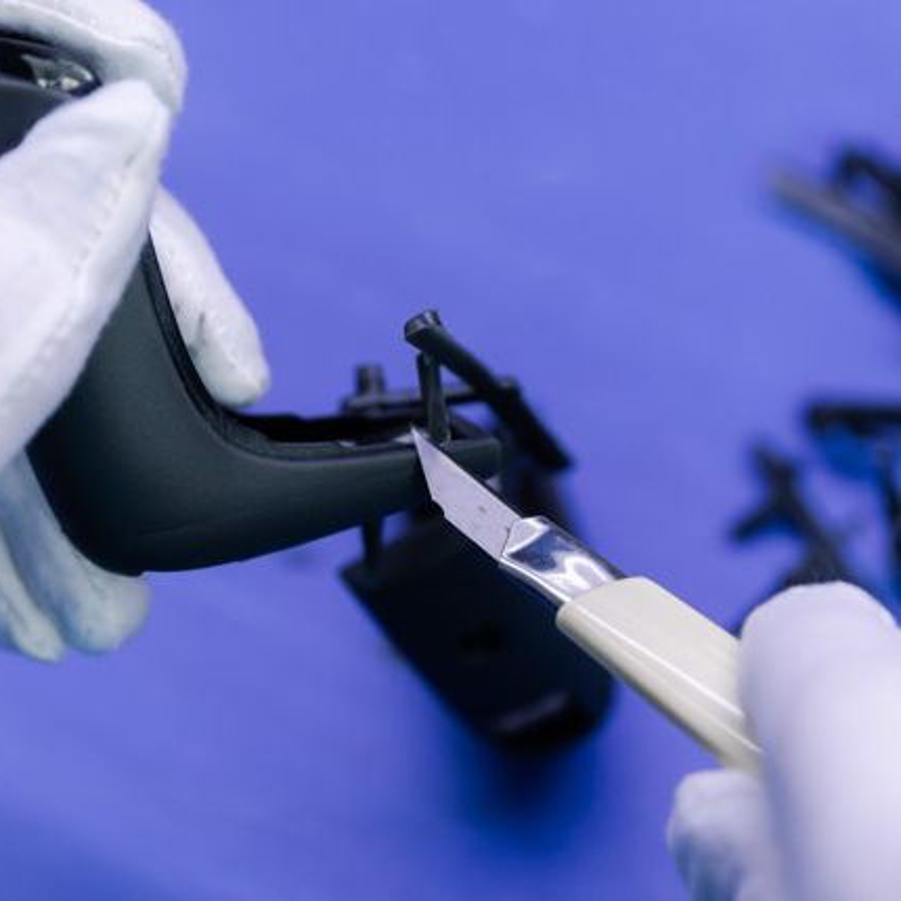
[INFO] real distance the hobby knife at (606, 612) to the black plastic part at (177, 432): 70 millimeters
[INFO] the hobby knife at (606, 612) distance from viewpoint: 237 millimeters
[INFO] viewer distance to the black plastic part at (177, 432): 254 millimeters
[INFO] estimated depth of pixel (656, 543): 379 millimeters
